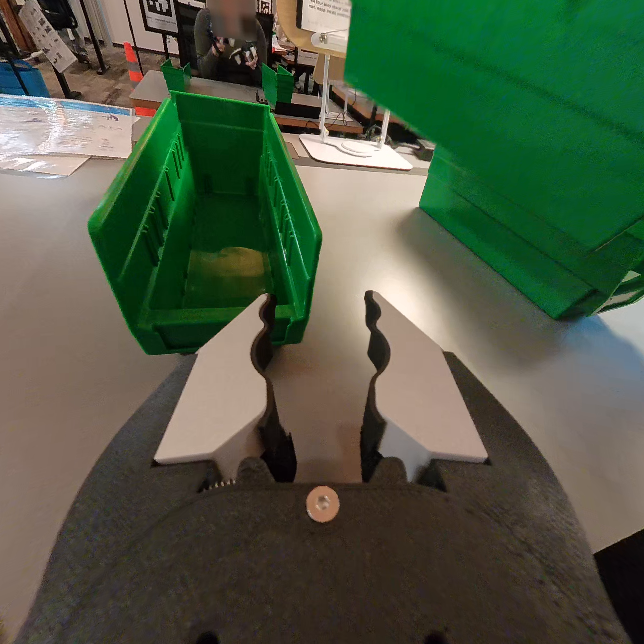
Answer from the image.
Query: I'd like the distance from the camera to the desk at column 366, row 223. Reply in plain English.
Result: The desk at column 366, row 223 lies at roughly 0.381m from the camera.
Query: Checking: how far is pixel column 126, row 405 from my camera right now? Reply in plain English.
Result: The z-distance from the camera to pixel column 126, row 405 is 0.168m.
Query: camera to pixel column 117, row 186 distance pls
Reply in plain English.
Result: In camera coordinates, pixel column 117, row 186 has a depth of 0.144m.
